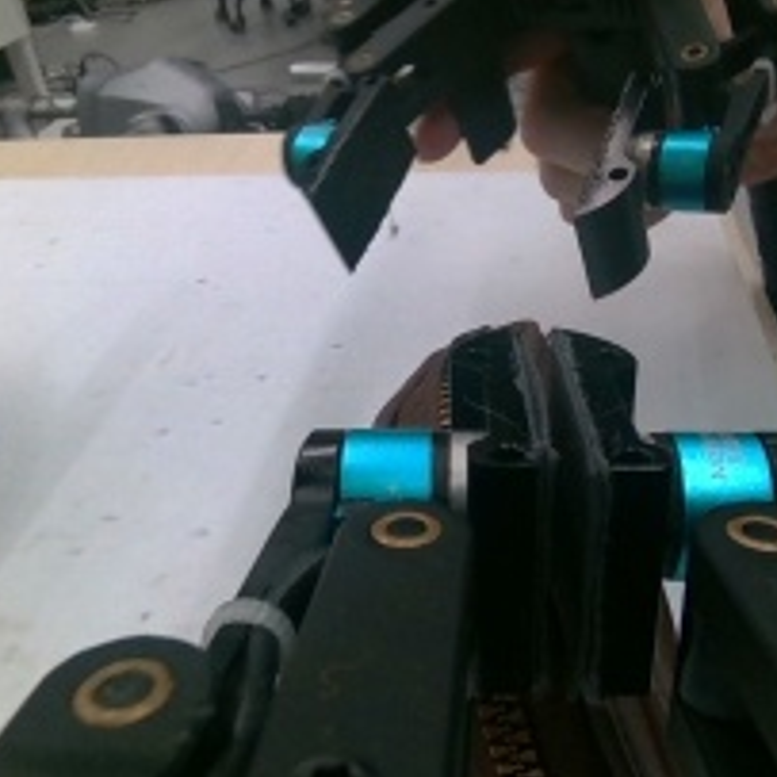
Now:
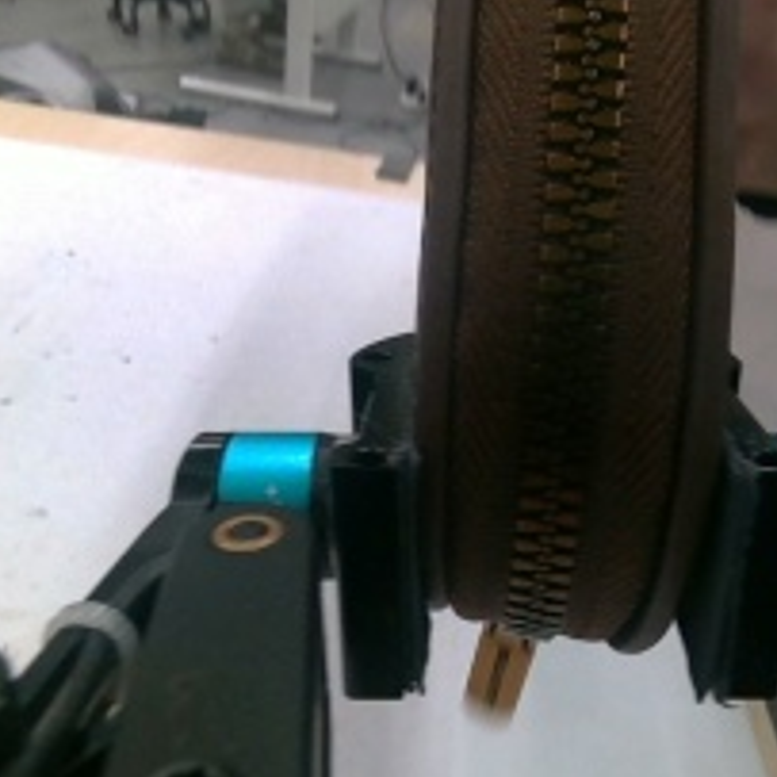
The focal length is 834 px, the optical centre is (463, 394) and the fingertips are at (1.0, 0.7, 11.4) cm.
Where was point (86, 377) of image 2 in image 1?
[227, 399]
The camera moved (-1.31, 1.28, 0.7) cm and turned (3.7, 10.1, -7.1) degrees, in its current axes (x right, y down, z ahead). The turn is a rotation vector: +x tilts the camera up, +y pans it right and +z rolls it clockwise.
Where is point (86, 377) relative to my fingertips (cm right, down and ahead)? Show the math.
Same point in image 1: (227, 399)
Lens distortion: small
With the camera's turn undone = (227, 399) rotated by (-3.7, -10.1, 7.1) degrees = (56, 414)
Shift in y = 414 - 377 = 37 px
Pixels from centre = 414 - 394 = 20 px
Depth = (focal length · move down - pixels from centre · move ahead) / shift = (834 · 1.28 - 20 · 0.7) / 37 = (1067.52 - 14) / 37 = 1053.52 / 37 = 28.5 cm
Right of the camera = (x - centre x) · depth / focal length = (86 - 463) · 28.5 / 834 = -12.9 cm
Down from the camera = (y - centre y) · depth / focal length = (377 - 394) · 28.5 / 834 = -0.6 cm
From the fingertips = (right, down, depth) - fingertips = (-12.9, -0.6, 28.5) - (1.0, 0.7, 11.4) = (-13.9, -1.3, 17.1) cm
Would the fingertips close on that exact spot? no
